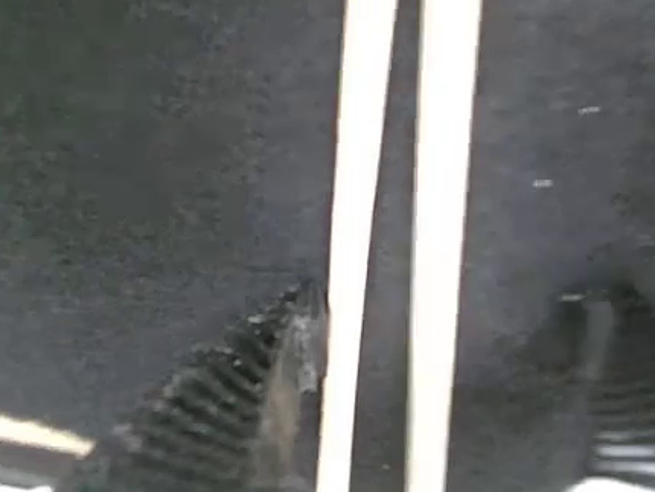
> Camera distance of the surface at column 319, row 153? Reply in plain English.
Somewhere near 10.6 centimetres.
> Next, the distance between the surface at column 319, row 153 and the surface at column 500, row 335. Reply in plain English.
It comes to 4.5 centimetres.
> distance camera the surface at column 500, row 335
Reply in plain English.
That's 11.8 centimetres.
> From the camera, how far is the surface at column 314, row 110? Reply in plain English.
10.2 centimetres, roughly.
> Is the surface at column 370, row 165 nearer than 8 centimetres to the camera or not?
no
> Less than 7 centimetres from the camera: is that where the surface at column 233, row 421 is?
no
